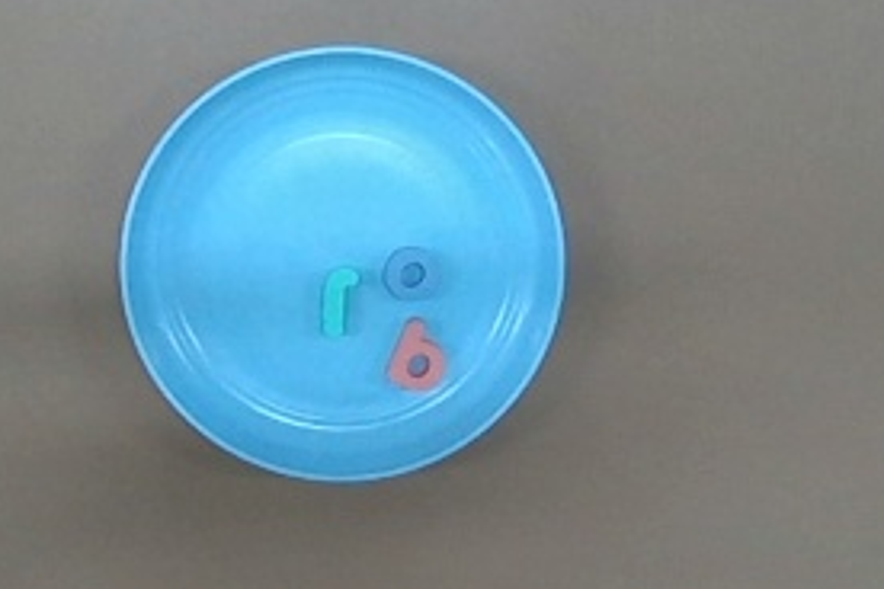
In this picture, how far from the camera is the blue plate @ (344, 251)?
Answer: Estimated at 571 millimeters.
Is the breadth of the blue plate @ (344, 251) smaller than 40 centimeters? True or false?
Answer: true
